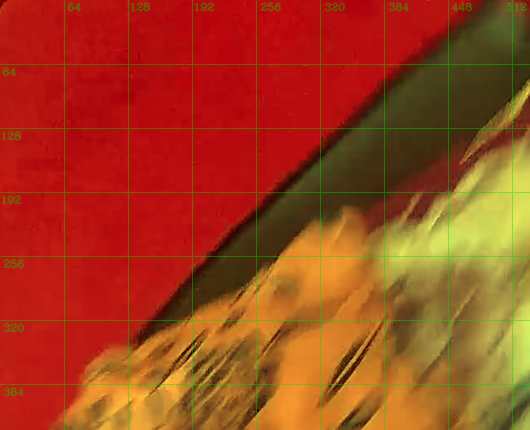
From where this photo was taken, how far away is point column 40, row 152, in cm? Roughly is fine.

around 54 cm

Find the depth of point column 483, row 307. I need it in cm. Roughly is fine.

around 22 cm

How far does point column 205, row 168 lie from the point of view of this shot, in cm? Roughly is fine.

around 47 cm

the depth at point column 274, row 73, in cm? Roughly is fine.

around 45 cm

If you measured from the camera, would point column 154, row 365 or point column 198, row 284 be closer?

point column 154, row 365

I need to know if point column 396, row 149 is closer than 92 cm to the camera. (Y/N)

Y

